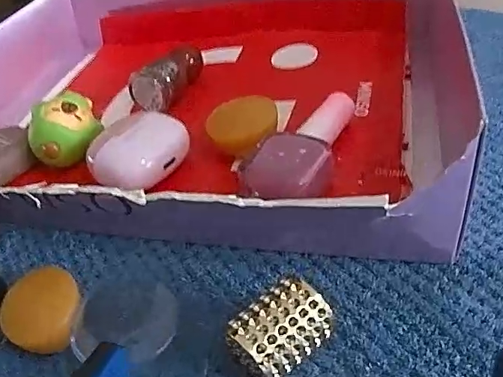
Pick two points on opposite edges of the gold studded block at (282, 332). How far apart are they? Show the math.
Real span ≈ 2.5 cm
Opposite edges: (256, 300), (305, 359)
Apparent span = sqrt((305 - 256)^2 + (359 - 300)^2) = 77 px
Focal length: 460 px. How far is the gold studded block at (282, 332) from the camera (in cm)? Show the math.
Depth = focal length * real span / apparent span = 460 * 2.5 / 77 = 14.9 cm
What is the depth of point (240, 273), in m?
0.185
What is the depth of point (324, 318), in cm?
14.7
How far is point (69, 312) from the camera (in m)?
0.158
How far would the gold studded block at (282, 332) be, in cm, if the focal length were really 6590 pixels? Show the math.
Depth = focal length * real span / apparent span = 6590 * 2.5 / 77 = 214.0 cm
